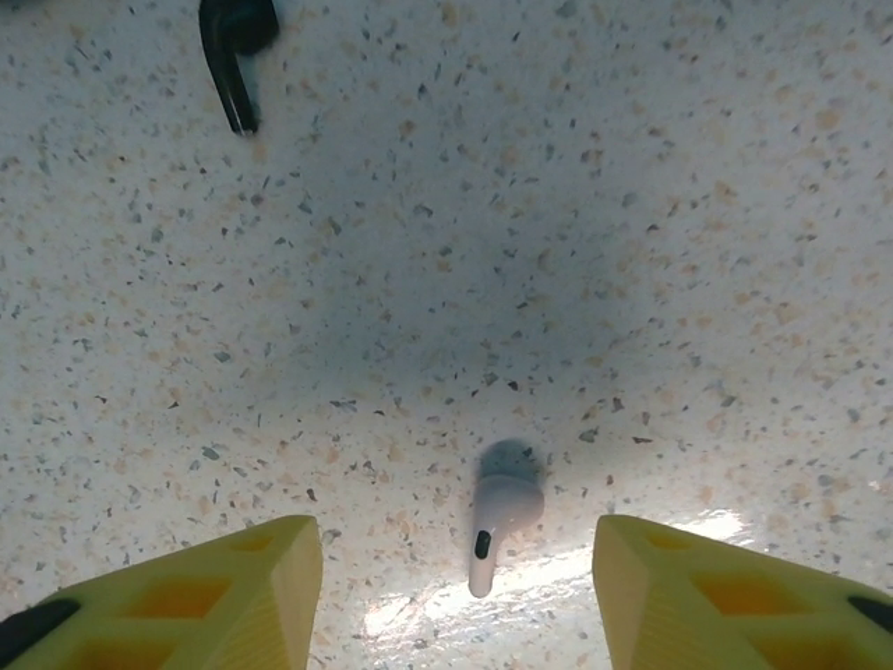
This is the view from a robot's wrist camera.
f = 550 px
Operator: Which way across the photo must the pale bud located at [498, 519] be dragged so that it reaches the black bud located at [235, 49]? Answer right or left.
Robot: left
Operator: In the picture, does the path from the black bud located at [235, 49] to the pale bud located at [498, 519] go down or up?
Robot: down
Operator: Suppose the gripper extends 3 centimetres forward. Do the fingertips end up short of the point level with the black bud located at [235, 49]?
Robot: yes
